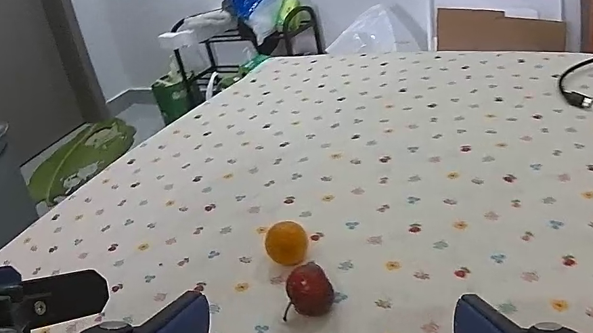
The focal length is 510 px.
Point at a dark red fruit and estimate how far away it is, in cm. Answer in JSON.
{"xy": [309, 289], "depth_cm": 22.8}
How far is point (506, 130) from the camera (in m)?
0.35
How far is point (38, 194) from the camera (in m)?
2.09
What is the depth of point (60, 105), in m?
2.56
